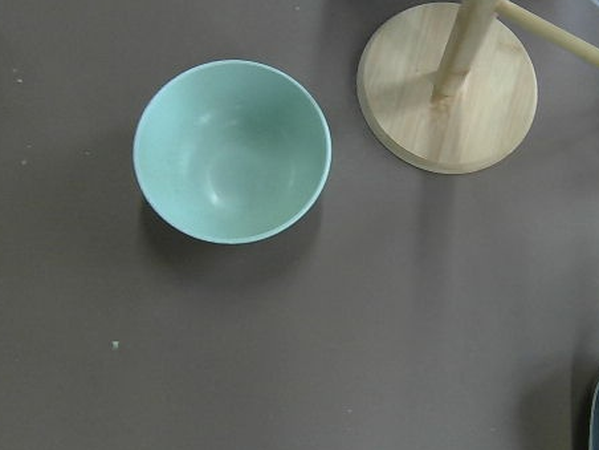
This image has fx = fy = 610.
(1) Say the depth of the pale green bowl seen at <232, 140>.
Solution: 47.2cm
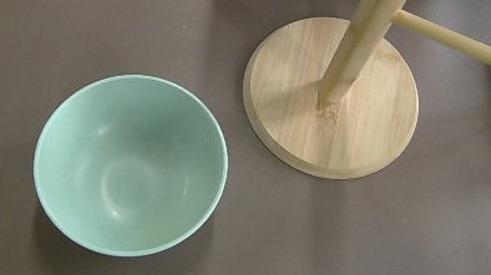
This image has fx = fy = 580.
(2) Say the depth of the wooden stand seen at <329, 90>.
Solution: 46.3cm
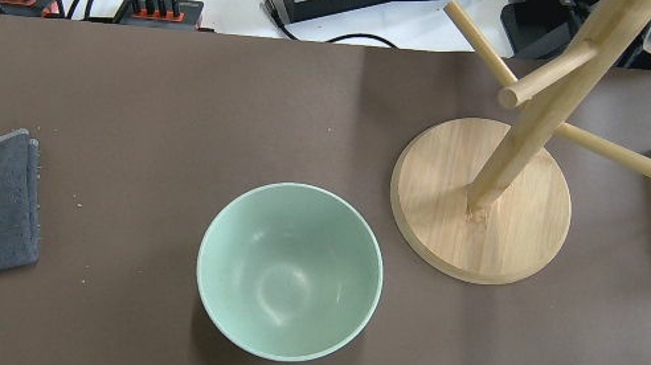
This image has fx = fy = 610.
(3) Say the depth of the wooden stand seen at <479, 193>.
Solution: 48.9cm
